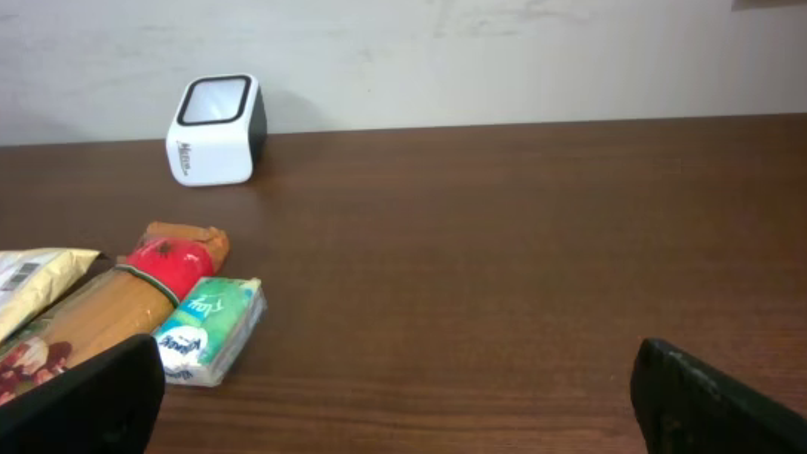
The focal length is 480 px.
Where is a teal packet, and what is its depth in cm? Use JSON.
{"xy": [202, 336], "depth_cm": 29.9}
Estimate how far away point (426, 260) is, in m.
0.395
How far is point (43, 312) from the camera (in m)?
0.336
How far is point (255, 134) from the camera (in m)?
0.561
